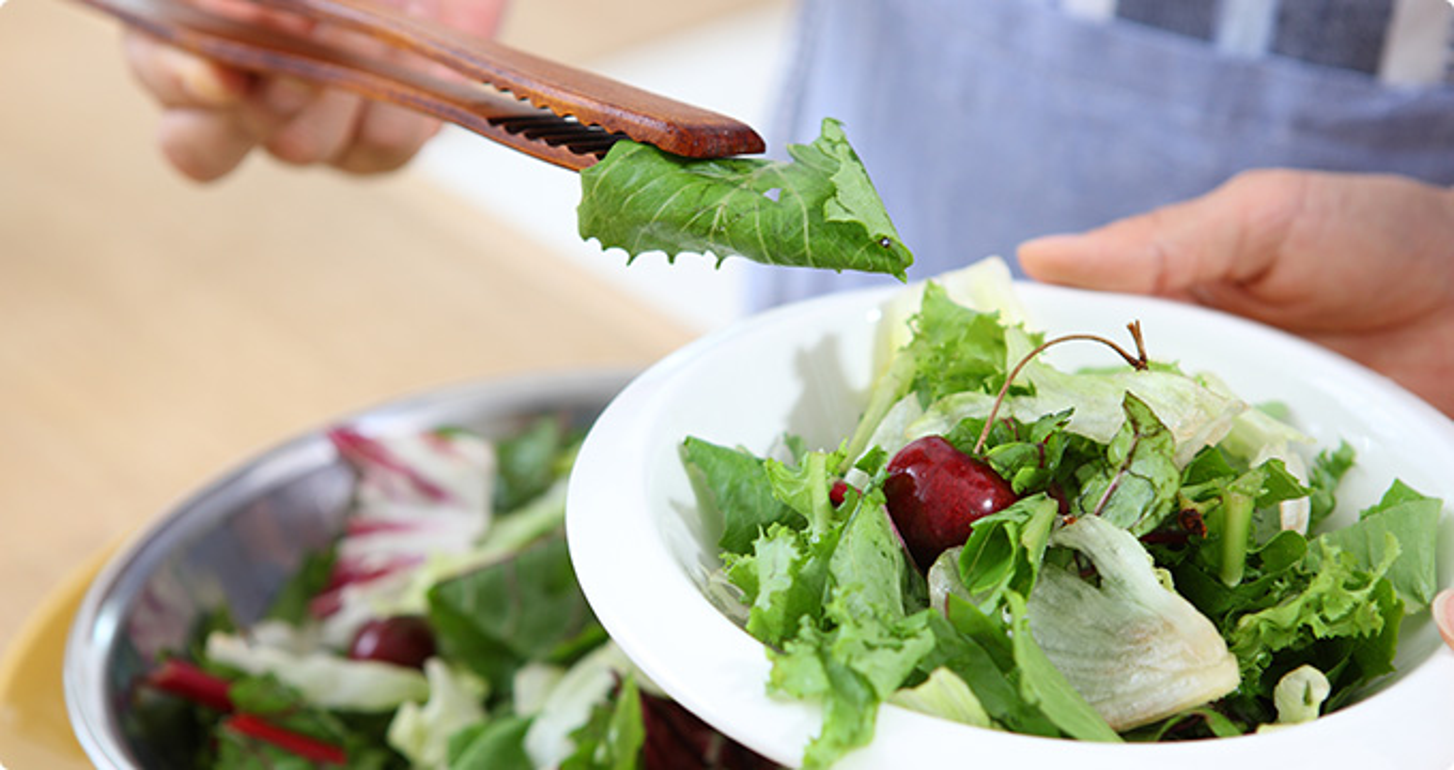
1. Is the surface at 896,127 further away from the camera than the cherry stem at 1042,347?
yes
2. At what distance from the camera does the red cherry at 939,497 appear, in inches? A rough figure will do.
about 15 in
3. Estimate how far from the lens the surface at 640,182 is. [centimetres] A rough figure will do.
about 39 cm
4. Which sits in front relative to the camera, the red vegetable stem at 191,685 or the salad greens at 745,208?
the salad greens
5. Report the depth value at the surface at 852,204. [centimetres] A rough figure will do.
about 39 cm
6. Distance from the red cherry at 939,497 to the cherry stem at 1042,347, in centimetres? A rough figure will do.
about 4 cm
